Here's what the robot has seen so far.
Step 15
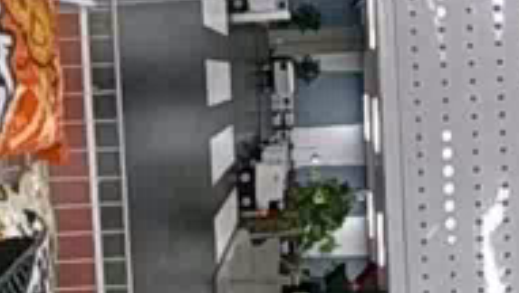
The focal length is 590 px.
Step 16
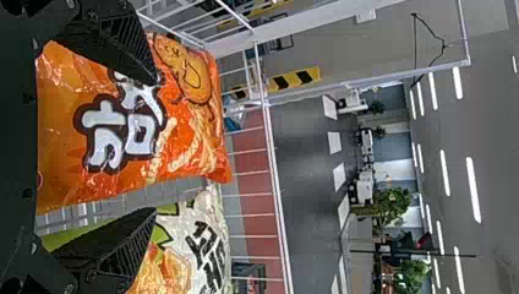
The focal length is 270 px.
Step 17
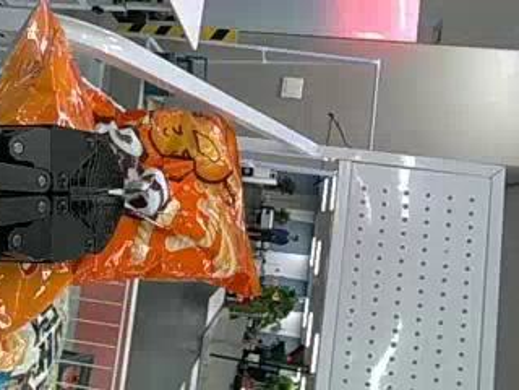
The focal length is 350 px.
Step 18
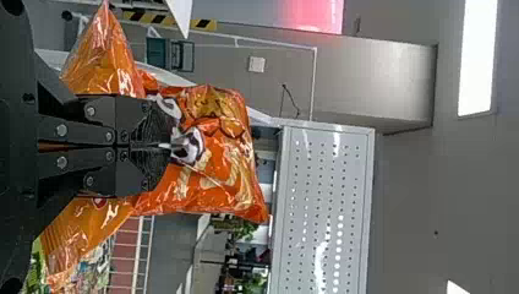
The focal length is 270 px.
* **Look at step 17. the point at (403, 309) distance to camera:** 16.4in
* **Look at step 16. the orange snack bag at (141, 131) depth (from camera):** 8.1in
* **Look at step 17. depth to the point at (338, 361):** 16.2in
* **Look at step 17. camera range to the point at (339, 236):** 16.8in
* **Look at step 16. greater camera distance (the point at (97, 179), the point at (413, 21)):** the point at (413, 21)
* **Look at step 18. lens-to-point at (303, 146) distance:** 21.6in
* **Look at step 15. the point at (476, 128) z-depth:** 21.0in
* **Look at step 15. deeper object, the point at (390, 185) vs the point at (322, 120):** the point at (322, 120)
